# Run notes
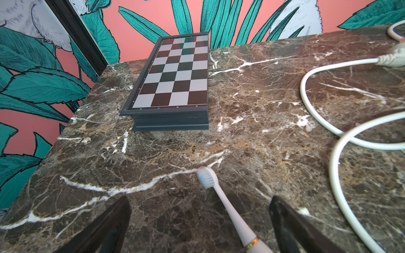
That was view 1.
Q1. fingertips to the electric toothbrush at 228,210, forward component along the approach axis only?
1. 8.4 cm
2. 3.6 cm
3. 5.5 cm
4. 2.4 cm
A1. 4

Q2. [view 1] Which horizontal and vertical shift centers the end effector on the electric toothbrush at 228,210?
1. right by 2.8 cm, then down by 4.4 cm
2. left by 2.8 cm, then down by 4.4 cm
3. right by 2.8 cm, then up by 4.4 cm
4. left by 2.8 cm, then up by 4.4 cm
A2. 1

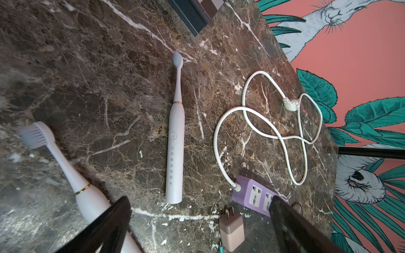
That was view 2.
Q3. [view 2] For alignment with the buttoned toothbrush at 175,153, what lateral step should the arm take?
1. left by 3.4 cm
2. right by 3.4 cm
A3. 1

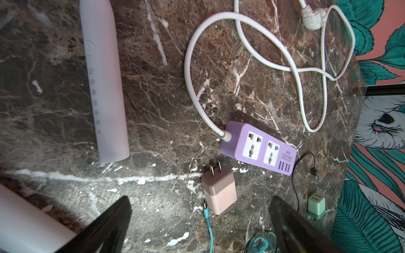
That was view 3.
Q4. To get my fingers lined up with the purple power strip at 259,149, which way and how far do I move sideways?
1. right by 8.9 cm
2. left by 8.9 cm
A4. 1

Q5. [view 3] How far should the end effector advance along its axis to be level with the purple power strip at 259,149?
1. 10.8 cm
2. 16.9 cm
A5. 1

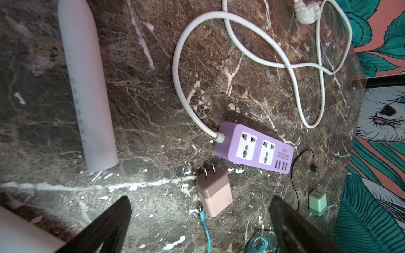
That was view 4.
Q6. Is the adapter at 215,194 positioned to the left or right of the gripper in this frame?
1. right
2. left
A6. 1

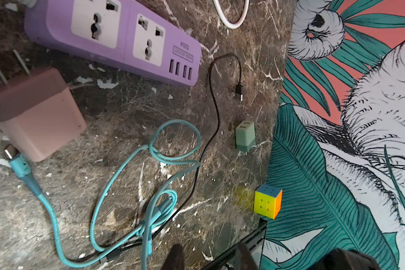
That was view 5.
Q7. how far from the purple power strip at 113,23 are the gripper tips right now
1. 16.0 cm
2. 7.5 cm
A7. 1

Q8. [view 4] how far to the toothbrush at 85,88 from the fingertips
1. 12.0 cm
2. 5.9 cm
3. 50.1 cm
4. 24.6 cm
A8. 1

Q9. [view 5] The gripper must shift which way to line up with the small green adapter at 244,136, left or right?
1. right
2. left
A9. 1

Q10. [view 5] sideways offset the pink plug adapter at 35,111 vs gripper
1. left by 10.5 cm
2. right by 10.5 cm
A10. 1

